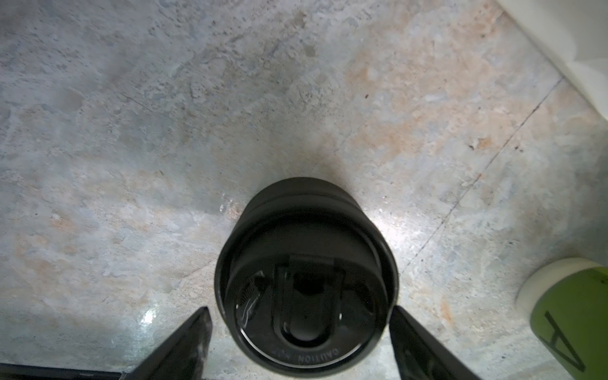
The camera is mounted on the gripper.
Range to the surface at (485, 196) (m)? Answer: around 0.136m
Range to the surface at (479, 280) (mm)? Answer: around 159mm
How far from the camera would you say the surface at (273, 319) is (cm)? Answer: around 9.0cm
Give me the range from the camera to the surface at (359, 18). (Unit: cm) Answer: around 10.6cm
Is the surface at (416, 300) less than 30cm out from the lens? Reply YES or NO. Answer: YES
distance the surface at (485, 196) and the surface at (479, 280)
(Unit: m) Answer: around 0.065m
